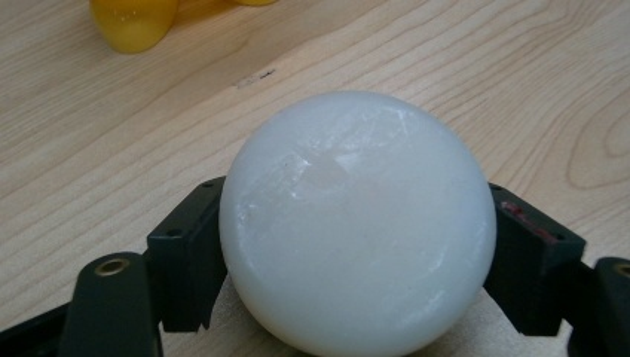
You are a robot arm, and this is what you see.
Guess how far the spot at (x=306, y=208) is from the lens. Answer in centimeters. Reply in plain English.
Answer:
The spot at (x=306, y=208) appears at a camera distance of 6.9 centimetres.
Find a white ball. Give the pixel, then the depth in centimeters.
Answer:
(x=357, y=223), 6.8 centimetres
